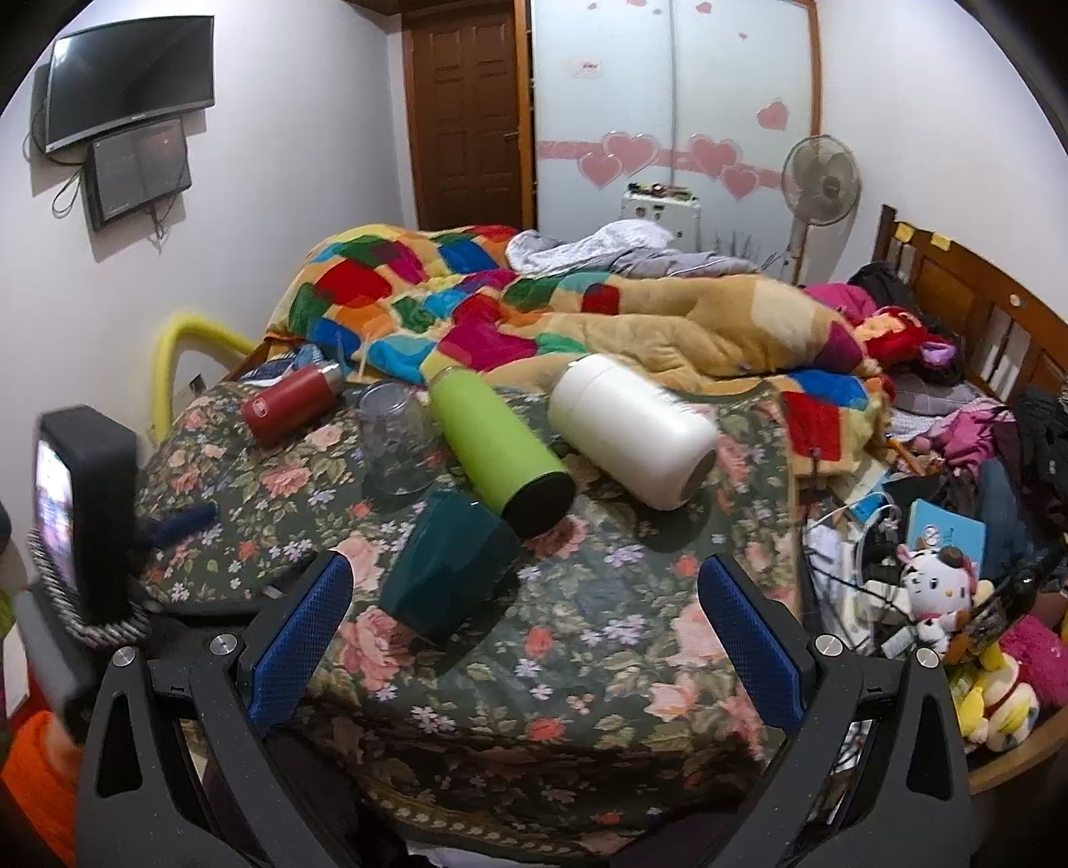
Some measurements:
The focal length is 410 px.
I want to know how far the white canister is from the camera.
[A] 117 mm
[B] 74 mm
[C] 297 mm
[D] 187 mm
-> [C] 297 mm
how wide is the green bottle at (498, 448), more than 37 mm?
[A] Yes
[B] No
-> [A] Yes
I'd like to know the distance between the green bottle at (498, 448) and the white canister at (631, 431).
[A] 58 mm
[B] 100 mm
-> [B] 100 mm
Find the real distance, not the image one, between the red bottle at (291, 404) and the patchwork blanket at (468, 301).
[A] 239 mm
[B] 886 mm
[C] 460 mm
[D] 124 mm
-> [C] 460 mm
